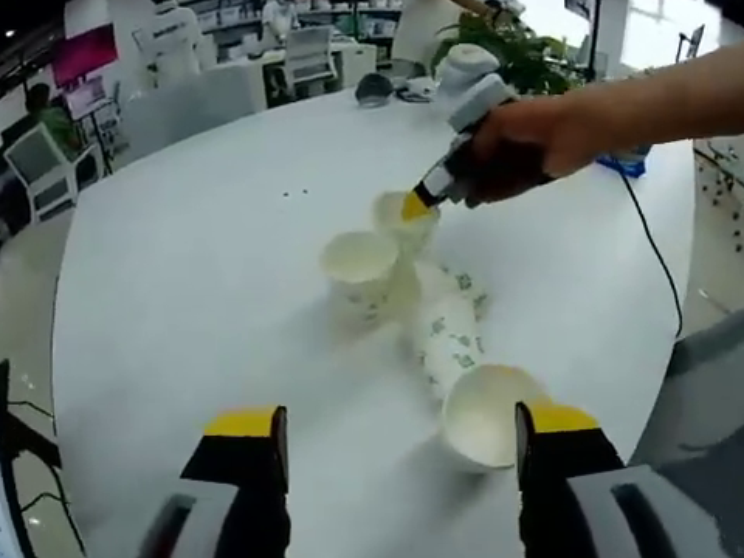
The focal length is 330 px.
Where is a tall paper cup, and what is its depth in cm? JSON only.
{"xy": [447, 347], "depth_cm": 25.7}
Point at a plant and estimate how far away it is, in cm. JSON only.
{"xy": [530, 58], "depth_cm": 61.3}
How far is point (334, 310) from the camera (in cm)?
35.6
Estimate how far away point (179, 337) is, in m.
0.315
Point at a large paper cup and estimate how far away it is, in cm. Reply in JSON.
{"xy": [478, 409], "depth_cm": 19.4}
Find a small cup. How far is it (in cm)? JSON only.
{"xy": [413, 233], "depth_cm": 34.5}
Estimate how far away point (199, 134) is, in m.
0.833
